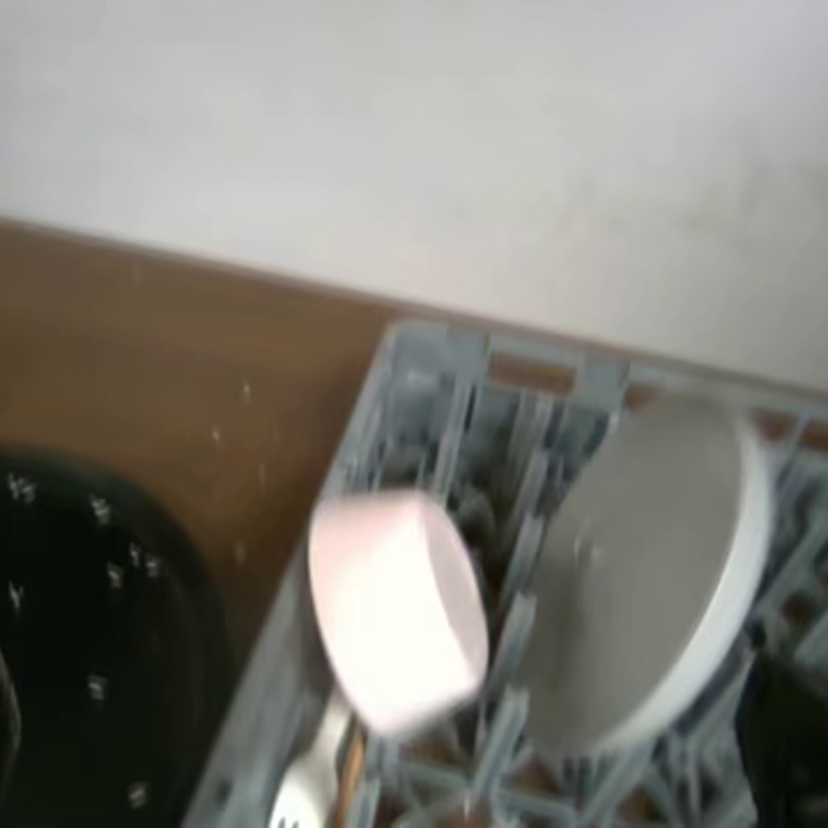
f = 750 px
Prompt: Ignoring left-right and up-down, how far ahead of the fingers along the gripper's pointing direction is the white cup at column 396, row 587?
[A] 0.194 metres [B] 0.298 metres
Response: A

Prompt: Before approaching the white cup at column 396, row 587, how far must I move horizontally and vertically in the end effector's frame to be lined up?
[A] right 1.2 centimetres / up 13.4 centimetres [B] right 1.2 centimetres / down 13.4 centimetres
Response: B

